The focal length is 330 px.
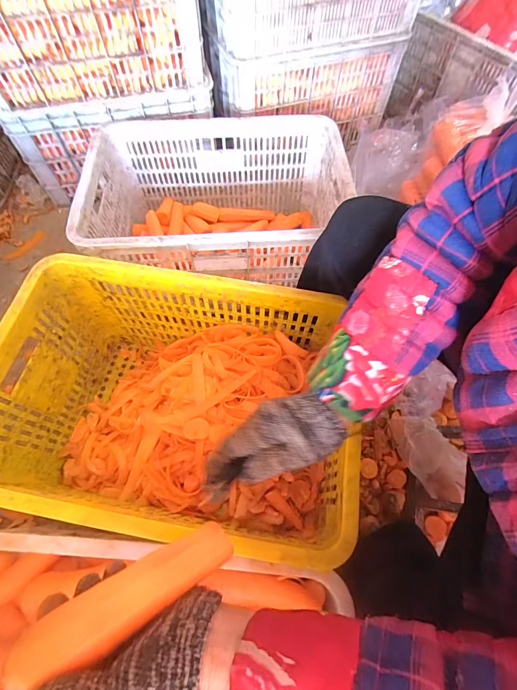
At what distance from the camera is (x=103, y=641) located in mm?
215

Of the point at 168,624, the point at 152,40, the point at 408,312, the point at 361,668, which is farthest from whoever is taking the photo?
the point at 152,40

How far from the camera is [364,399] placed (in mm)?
295

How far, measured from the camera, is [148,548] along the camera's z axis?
0.366 m

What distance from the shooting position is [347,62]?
0.883 metres

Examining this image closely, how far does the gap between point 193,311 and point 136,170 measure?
453mm

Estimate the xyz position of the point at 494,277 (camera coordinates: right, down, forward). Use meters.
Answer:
(0.190, -0.055, 0.265)

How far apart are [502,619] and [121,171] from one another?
38.74 inches

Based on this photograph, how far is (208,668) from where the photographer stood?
20.6 cm

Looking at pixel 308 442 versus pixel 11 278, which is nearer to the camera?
pixel 308 442

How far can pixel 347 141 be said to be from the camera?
1.106m

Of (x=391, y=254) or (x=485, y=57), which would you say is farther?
(x=485, y=57)

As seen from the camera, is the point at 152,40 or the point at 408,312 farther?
the point at 152,40

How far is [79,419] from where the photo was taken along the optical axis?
0.690 m

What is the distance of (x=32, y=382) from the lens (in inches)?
21.24

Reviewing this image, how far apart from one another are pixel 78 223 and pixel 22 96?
15.86 inches

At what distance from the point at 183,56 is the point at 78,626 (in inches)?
38.79

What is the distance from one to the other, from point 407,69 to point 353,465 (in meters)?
1.236

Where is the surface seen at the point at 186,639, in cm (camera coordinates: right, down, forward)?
(-4.7, 19.1, 21.3)

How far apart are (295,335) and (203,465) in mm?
280

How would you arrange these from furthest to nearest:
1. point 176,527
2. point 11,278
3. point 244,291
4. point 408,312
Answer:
point 11,278, point 244,291, point 176,527, point 408,312

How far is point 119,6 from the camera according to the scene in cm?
63.4

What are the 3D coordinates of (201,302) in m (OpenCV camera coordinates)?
(-0.100, -0.075, 0.576)
